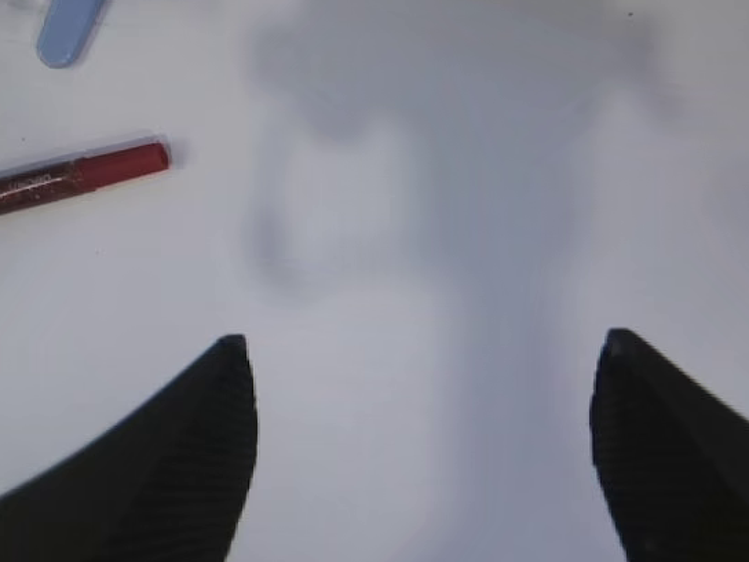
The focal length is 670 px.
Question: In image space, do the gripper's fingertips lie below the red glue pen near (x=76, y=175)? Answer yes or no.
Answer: Yes.

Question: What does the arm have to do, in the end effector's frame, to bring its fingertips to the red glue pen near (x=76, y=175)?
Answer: 13.1 centimeters left, 2.4 centimeters down, 15.0 centimeters forward.

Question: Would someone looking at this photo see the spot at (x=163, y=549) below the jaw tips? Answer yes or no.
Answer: Yes.

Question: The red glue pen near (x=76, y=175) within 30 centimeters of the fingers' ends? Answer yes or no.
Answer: Yes.

